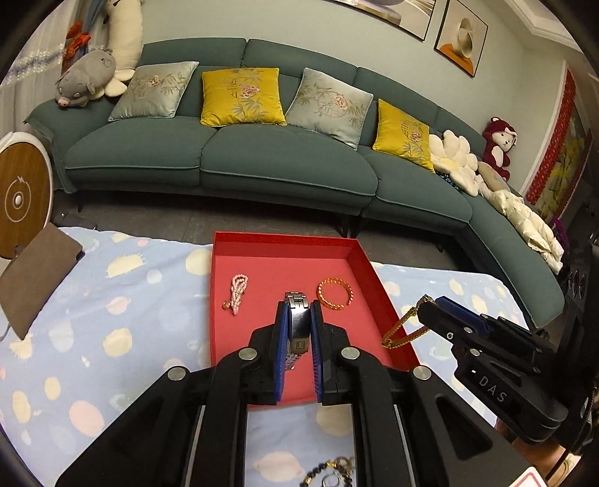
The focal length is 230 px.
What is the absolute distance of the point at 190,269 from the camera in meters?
0.32

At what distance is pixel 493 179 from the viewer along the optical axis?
1.28 meters

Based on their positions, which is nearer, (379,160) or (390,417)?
(390,417)

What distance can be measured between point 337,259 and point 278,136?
2.307 feet

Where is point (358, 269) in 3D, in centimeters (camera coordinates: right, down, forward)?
(9.8, 3.0, 39.0)

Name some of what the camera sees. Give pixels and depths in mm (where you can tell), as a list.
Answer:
- red tray (385,300): 318 mm
- silver link-band watch (297,329)

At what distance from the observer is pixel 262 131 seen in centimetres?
90.3

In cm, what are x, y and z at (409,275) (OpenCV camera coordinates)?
(22.4, 4.9, 43.9)

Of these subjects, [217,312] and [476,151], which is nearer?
[217,312]

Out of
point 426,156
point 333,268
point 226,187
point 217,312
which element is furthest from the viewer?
point 426,156

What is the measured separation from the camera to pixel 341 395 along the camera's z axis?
0.06 meters

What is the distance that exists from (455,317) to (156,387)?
175 millimetres

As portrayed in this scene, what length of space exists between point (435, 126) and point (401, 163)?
734mm

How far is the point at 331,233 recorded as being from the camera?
115.8 centimetres

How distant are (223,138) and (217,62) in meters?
0.69

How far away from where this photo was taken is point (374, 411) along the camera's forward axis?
4.8cm

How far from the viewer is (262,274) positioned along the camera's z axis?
35.3 centimetres

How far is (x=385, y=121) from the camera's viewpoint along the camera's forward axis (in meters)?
1.14
